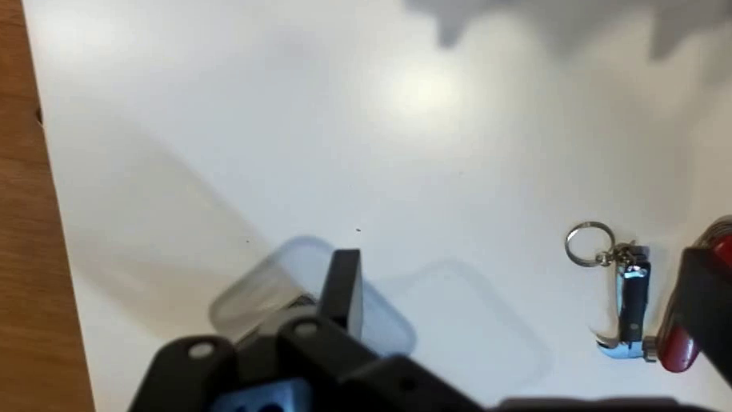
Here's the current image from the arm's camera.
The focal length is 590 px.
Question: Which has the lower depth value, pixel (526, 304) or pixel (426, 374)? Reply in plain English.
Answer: The nearer one is pixel (426, 374).

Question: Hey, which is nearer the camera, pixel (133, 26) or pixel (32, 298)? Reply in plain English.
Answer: Pixel (133, 26), it seems.

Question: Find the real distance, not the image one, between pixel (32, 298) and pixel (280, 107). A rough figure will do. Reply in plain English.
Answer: Straight line: 1478 millimetres.

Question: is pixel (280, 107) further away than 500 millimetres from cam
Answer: nope

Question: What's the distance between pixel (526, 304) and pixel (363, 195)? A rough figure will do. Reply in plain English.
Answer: I'd say 113 millimetres.

